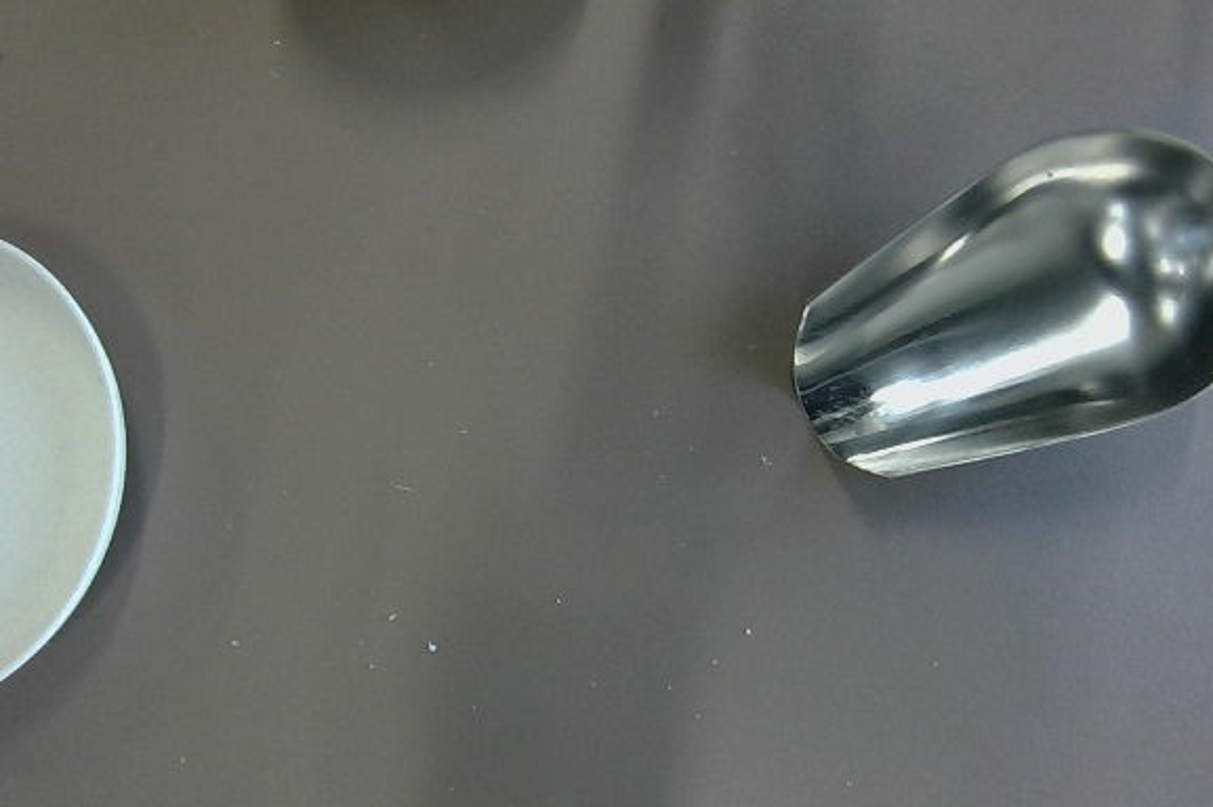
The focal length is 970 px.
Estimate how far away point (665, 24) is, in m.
0.385
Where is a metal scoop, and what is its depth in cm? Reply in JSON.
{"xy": [1024, 307], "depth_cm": 32.6}
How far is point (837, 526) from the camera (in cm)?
34.9
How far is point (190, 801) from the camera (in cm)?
37.3
